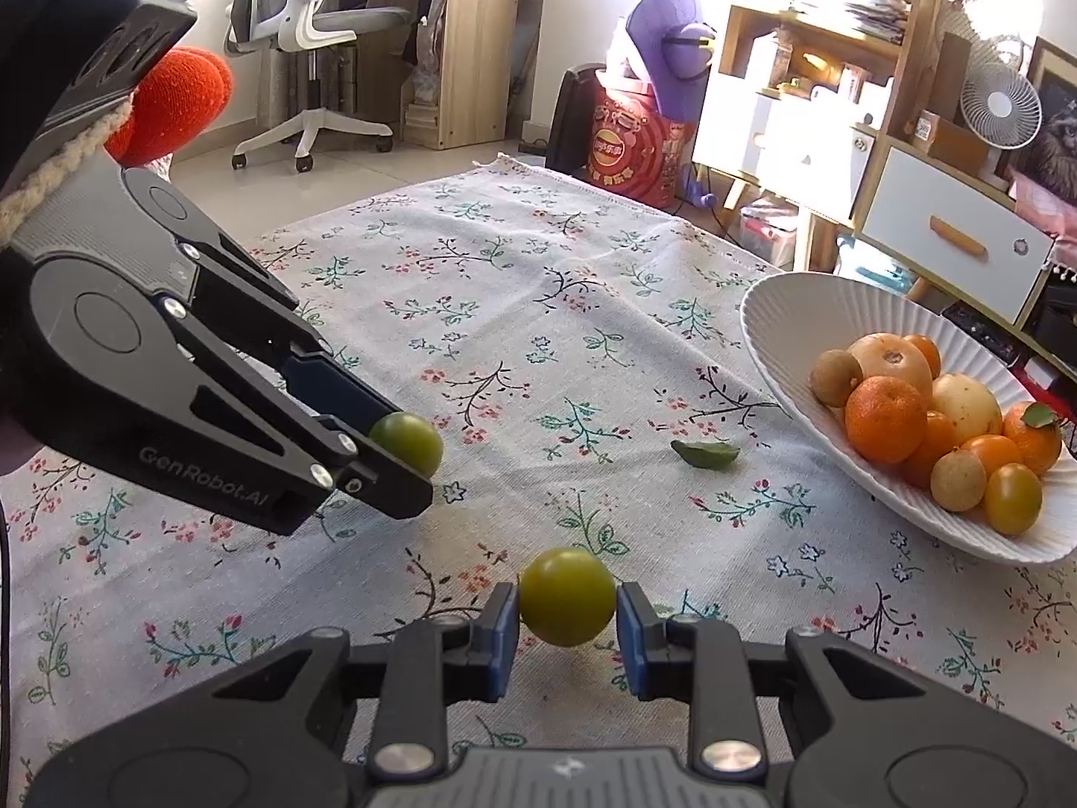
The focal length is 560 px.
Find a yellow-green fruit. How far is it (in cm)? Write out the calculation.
Location: (564, 592)
Edges: (531, 562), (600, 631)
Apparent size = √((600 − 531)² + (631 − 562)²) = 98 px
Actual size ≈ 2.5 cm
Distance = focal length × actual size / apparent size = 560 × 2.5 / 98 = 14.3 cm
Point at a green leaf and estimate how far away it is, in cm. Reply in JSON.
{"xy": [701, 455], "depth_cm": 23.3}
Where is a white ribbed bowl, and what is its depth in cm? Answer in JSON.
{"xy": [796, 317], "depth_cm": 26.8}
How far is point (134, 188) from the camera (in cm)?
11.4
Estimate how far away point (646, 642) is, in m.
0.100
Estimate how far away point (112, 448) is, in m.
0.078
